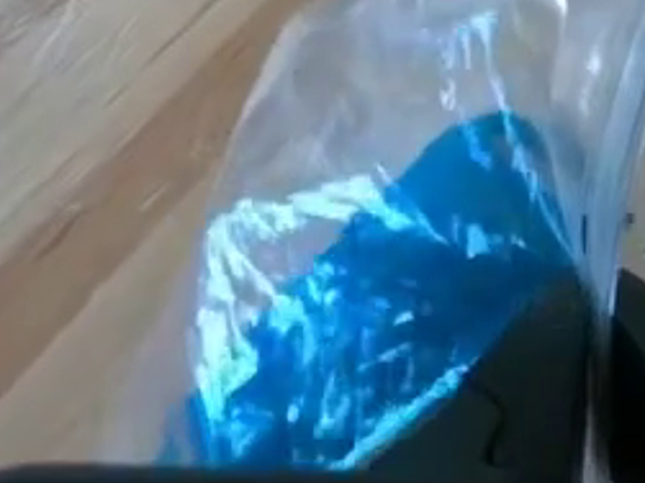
Of point (68, 247) and point (566, 296), which is a longer way from the camera? point (68, 247)
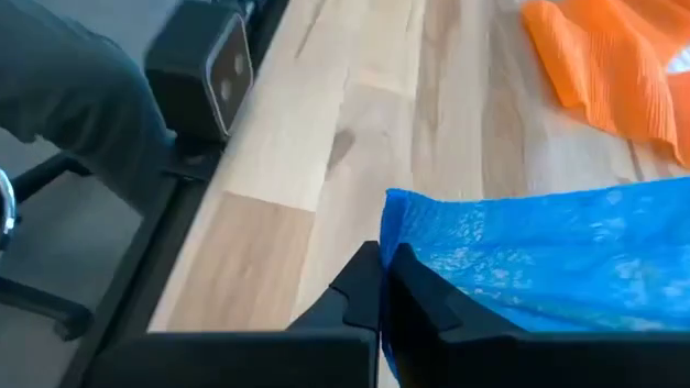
Of point (562, 70) and point (63, 178), which is a longer way from the camera? point (63, 178)
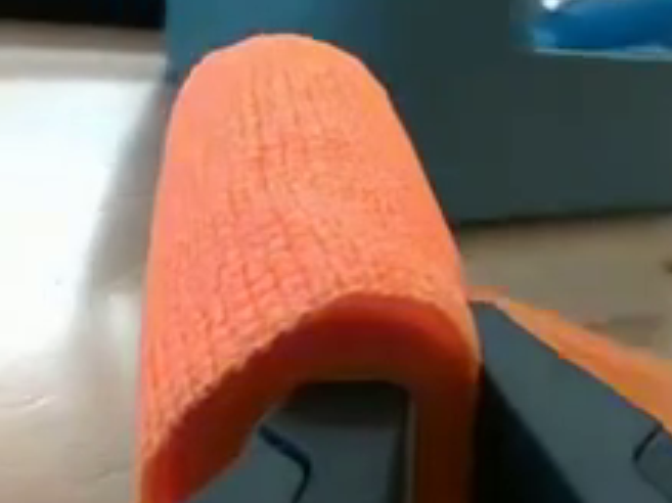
Of point (569, 108) and point (26, 443), which is a longer way from the camera? point (569, 108)
